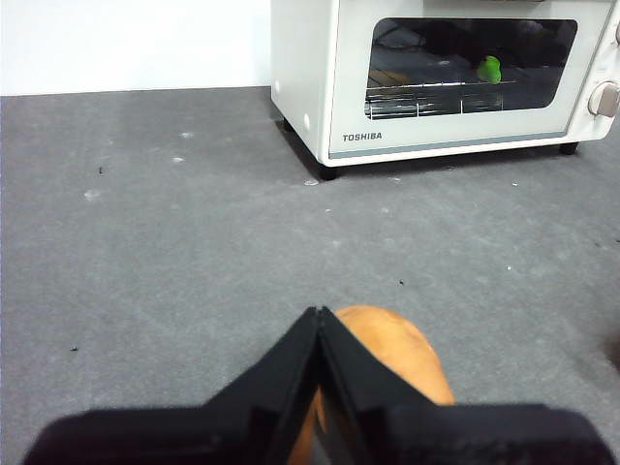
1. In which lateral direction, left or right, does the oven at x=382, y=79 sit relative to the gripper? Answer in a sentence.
Relative to my fingers, the oven at x=382, y=79 is on my right.
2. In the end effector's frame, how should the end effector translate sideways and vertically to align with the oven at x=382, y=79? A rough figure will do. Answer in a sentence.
In the gripper frame, pointing the fingers straight at the oven at x=382, y=79 calls for a shift of 6 centimeters to the right and 6 centimeters up.
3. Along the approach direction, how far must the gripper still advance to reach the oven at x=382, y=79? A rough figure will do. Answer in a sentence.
Ignoring sideways offset, the oven at x=382, y=79 is ahead of the fingertips along the gripper's axis by 32 centimeters.
